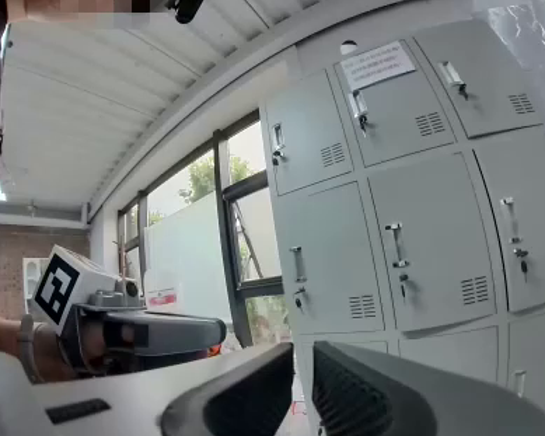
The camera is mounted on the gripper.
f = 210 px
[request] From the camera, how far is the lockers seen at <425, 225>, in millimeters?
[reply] 443 millimeters
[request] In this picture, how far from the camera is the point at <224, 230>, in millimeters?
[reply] 1903 millimeters
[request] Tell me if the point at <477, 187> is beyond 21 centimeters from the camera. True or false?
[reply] true
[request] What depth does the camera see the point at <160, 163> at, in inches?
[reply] 108.7 inches
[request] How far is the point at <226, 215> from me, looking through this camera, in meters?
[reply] 1.960 meters
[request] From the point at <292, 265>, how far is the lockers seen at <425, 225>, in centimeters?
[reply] 40.0 centimeters
